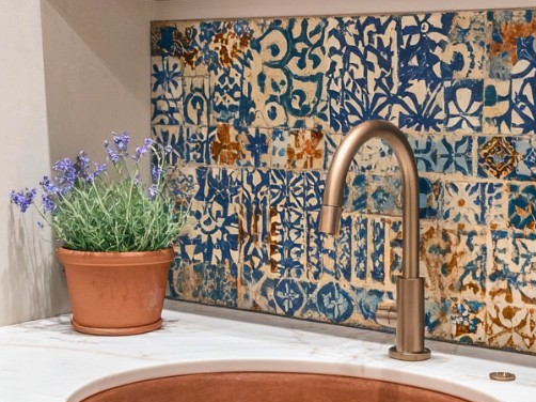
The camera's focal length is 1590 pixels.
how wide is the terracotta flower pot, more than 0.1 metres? Yes
